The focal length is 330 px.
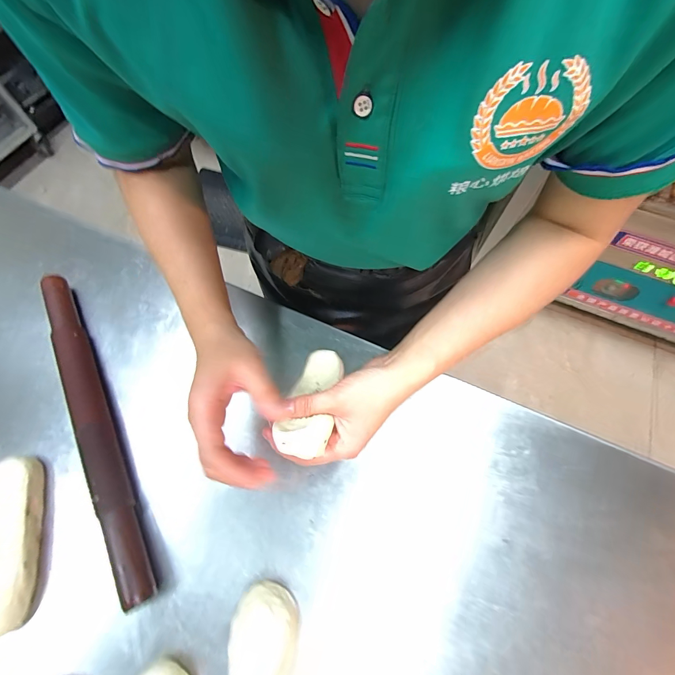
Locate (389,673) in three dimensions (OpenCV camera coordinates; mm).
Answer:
(47, 303, 298)

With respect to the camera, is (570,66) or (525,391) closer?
(570,66)

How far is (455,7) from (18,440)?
20.75 inches

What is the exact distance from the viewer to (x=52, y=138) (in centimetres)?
174.2

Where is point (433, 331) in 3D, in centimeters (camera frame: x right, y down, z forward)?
(8.8, -0.6, 30.4)

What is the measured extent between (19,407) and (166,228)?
11.57 inches

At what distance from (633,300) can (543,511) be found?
46.38 inches

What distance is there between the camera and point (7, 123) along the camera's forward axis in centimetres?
158.7

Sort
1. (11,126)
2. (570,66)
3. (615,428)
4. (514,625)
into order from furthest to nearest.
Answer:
(11,126) → (615,428) → (514,625) → (570,66)

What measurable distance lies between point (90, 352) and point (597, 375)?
1.645 m

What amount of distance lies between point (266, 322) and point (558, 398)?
4.241 ft

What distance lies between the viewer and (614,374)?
133.5 cm

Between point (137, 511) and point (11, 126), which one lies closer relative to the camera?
point (137, 511)

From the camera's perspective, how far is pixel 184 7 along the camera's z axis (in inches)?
5.93

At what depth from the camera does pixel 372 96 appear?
175mm

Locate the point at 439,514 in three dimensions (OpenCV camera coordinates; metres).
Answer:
(0.110, 0.190, 0.356)

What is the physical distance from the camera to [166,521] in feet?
1.116

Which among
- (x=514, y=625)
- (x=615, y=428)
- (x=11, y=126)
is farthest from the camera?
(x=11, y=126)

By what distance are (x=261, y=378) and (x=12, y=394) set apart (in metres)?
0.357

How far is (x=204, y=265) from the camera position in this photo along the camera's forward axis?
315 millimetres

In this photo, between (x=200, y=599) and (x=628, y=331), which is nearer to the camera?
(x=200, y=599)

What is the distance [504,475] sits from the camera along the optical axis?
35.7 cm

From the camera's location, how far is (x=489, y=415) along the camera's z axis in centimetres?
38.3
